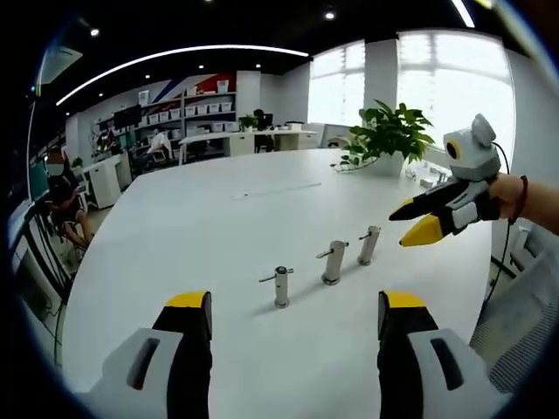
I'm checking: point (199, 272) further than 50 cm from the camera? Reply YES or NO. NO
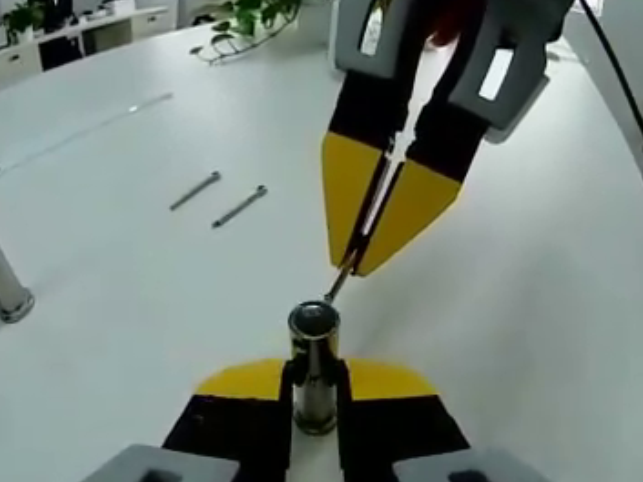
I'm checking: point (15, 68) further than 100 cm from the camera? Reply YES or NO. YES
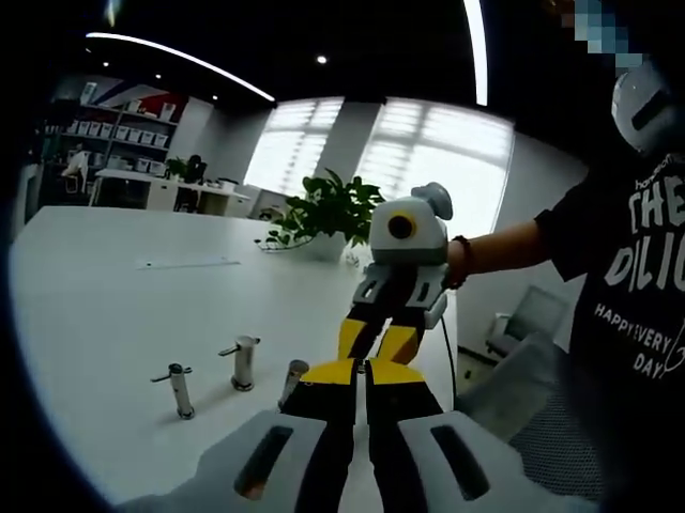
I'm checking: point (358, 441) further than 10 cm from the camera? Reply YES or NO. YES
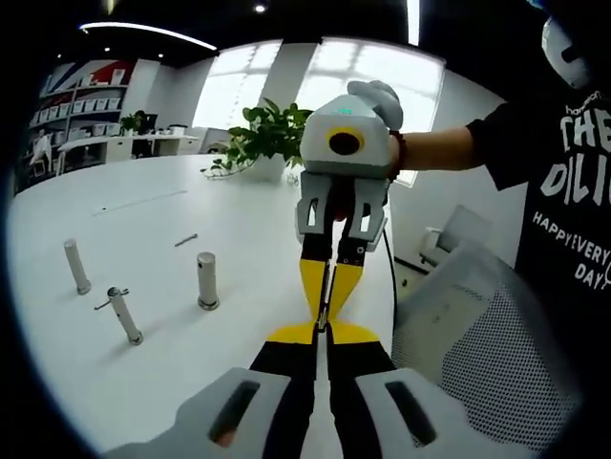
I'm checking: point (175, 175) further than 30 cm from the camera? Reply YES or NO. YES
